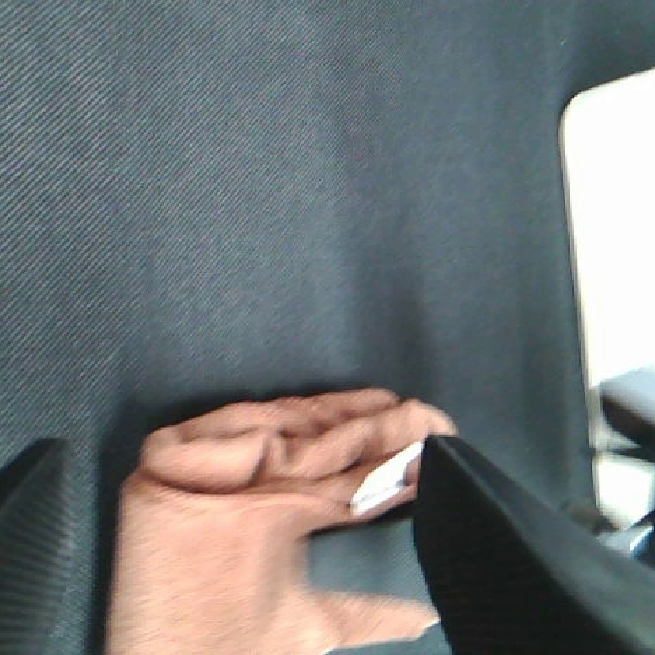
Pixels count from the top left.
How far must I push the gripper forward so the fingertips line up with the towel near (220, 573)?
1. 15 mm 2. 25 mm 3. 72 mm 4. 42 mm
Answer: 3.
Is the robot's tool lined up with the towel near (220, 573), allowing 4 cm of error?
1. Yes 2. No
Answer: 2.
